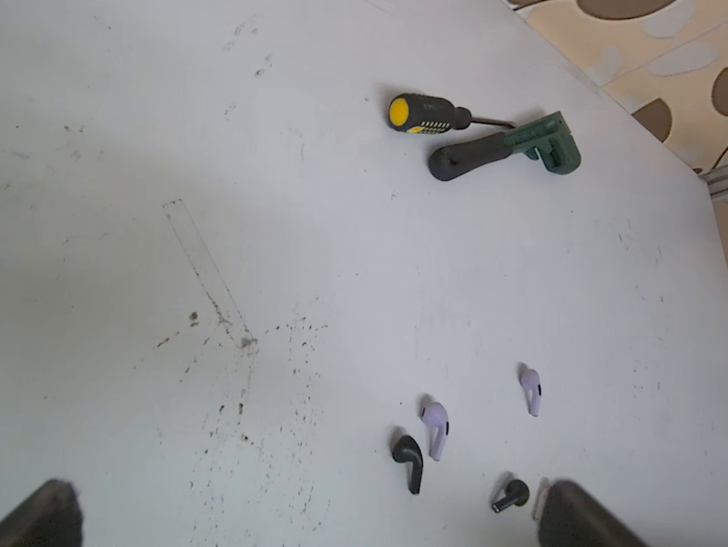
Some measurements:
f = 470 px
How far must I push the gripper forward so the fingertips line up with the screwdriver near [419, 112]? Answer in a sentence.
Measured along the approach axis, the fingertips are short of the screwdriver near [419, 112] by 29.7 cm.
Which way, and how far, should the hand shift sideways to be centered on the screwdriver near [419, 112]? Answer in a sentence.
Centering the tool tip on the screwdriver near [419, 112] calls for a sideways translation of 8.5 cm to the right.
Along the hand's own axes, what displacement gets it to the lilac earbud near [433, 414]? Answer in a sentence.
You'd move 8.0 cm to the right, 14.2 cm down and 16.1 cm forward.
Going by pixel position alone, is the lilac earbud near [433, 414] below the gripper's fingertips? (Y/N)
N.
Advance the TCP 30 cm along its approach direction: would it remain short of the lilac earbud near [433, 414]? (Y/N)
N
